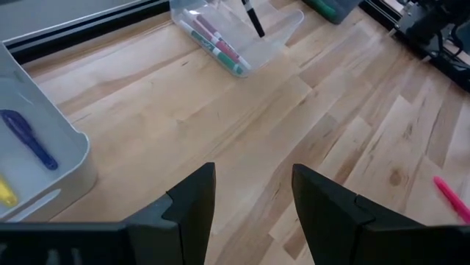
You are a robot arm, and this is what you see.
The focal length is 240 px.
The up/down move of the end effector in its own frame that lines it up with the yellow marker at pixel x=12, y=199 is 8 cm down.
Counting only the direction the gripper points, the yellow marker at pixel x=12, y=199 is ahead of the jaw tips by 9 cm.
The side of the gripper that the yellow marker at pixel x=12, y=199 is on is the left.
